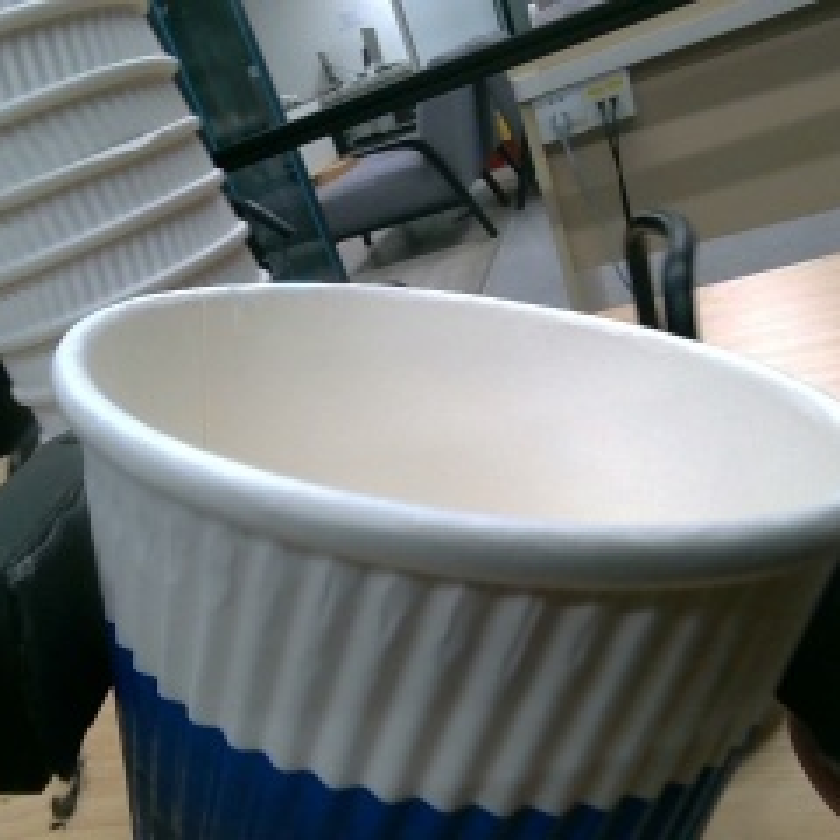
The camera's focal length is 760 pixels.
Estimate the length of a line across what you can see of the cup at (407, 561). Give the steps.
Physical size ≈ 5.4 cm
Opposite edges: (99, 561), (834, 561)
Size in the image = 834 - 99 = 735 px
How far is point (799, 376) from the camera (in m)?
0.34
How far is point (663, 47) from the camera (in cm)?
130.0
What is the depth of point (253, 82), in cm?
224.3
